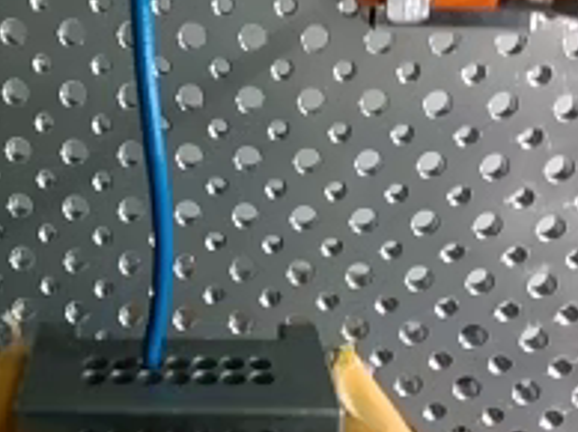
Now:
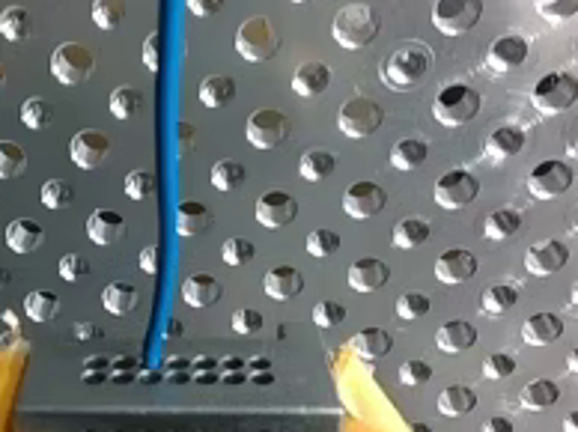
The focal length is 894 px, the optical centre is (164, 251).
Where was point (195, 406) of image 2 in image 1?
moved
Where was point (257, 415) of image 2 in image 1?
moved
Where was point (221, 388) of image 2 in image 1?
moved
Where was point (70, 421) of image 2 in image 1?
moved
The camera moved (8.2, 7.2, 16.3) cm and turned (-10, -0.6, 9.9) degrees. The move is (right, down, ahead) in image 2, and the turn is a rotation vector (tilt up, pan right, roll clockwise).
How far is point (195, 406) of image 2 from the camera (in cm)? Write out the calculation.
Match in image 1: it moved, so can't triangulate
Depth: about 11.4 cm
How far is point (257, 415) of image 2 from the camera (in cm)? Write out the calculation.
Match in image 1: it moved, so can't triangulate
Depth: about 11.3 cm
